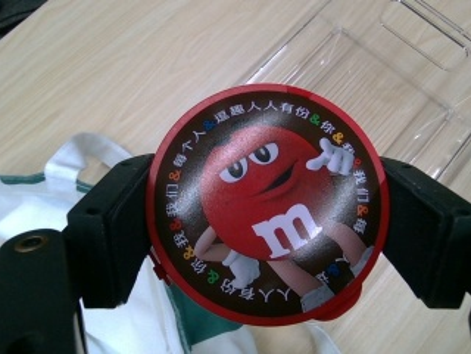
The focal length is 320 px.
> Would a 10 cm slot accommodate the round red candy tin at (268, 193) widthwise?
Yes.
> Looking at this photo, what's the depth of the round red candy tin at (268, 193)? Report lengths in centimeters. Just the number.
8.1
